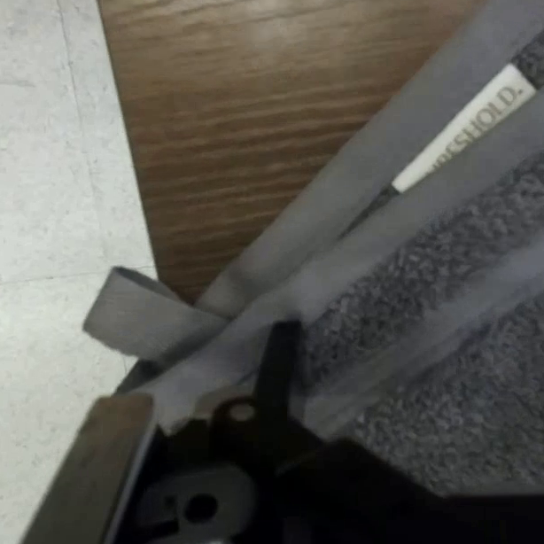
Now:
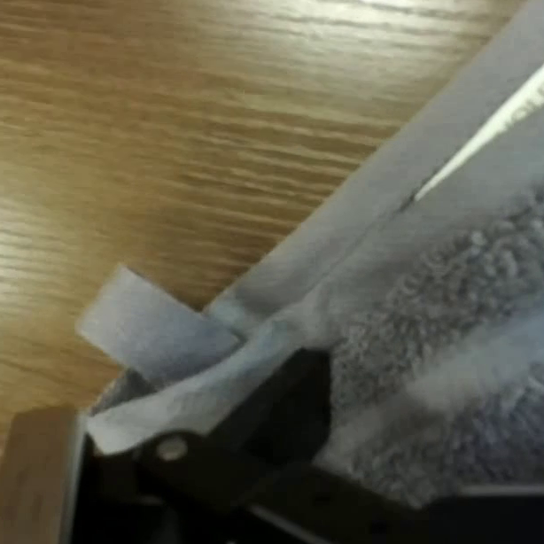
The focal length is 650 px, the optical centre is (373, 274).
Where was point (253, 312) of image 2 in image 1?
moved
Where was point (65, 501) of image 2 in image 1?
on the gripper
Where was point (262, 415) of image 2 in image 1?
on the gripper
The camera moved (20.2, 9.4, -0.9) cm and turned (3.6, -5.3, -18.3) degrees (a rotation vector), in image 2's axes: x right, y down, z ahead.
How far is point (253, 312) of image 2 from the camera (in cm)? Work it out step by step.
In image 1: it moved, so can't triangulate
Depth by eye: about 15.7 cm
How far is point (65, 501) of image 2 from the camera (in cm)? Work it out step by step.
In image 1: it moves with the camera, so can't triangulate
Depth by eye: about 9.0 cm
